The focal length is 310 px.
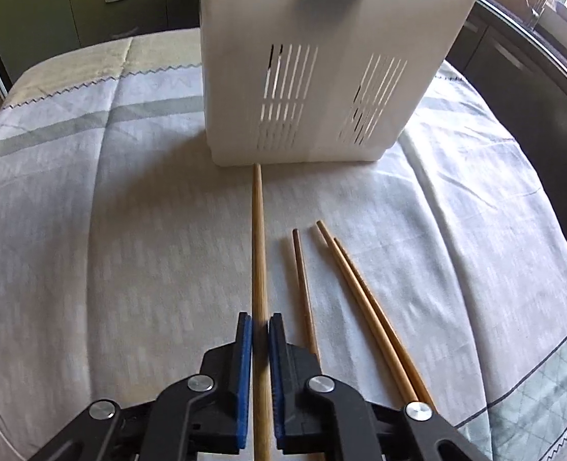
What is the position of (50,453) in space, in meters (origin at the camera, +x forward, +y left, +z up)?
(0.040, 0.049, -0.047)

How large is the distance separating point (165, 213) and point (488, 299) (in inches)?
9.20

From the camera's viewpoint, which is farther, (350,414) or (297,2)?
(297,2)

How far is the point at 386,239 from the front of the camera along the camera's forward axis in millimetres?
200

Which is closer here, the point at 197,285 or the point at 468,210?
the point at 197,285

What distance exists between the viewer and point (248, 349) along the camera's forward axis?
95mm

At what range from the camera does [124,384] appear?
0.431 ft

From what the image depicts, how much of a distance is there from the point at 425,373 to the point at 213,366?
0.453 ft

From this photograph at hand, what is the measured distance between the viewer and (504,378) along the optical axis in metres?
0.17

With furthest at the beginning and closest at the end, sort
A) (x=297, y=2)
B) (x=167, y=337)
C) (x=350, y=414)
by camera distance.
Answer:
1. (x=167, y=337)
2. (x=297, y=2)
3. (x=350, y=414)

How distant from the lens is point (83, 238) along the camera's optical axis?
0.17 meters

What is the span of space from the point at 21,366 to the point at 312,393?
16.8cm

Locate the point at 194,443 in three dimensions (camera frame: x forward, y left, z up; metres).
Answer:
(0.059, 0.020, -0.050)

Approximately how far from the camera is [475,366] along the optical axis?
0.17 meters

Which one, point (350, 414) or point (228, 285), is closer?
point (350, 414)

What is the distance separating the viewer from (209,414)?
0.07 metres

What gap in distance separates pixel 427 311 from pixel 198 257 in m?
0.14

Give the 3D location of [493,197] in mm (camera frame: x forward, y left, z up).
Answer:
(247, -199, 34)

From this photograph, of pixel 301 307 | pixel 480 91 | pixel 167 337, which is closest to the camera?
pixel 167 337

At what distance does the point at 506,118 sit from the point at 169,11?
1.55 metres

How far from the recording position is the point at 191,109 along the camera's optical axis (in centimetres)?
23.1

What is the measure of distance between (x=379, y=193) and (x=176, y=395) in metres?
0.19

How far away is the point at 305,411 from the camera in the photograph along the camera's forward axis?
2.76 inches
